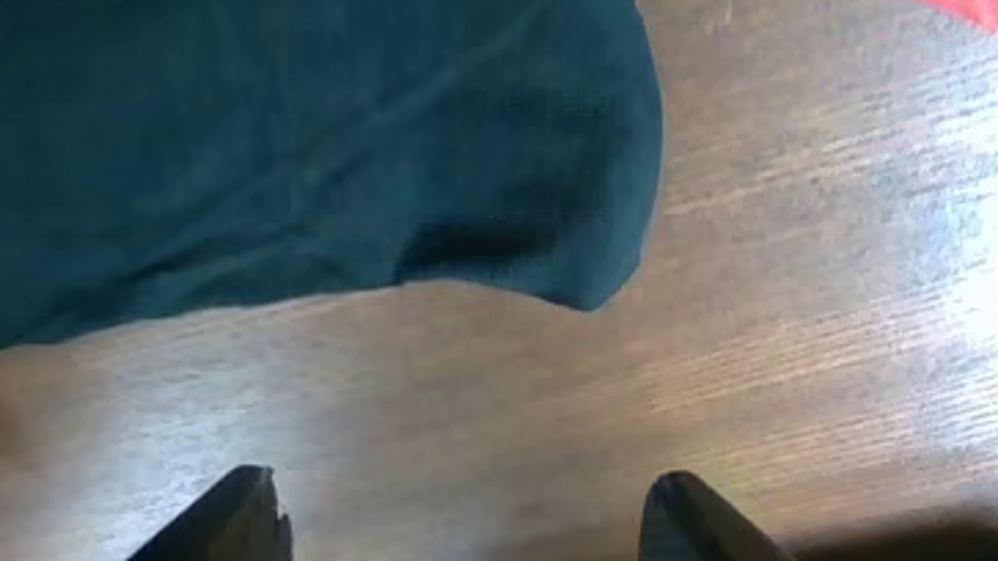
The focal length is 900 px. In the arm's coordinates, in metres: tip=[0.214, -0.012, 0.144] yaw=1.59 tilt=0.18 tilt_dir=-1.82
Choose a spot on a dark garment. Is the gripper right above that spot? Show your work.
Dark garment: pixel (116, 26)
Spot straight below the gripper: (560, 116)
Gap right in the picture ≈ -0.125 m
Gap up in the picture ≈ 0.017 m
Picture right, in the arm's axes = (cos(yaw), sin(yaw)) = (cos(1.59), sin(1.59)) = (-0.019, 1.000)
Picture up, in the arm's axes = (-sin(yaw), cos(yaw)) = (-1.000, -0.019)
Move = gap right * picture right + gap up * picture up = -0.125 * (-0.019, 1.000) + 0.017 * (-1.000, -0.019) = (-0.015, -0.125) m
Target = tip + move = (0.214, -0.012) + (-0.015, -0.125) = (0.199, -0.137) m
Distance to move = sqrt((-0.015)^2 + (-0.125)^2) = 0.126 m
Lined up (within 0.02 m)? 0.126 >= 0.02, so no
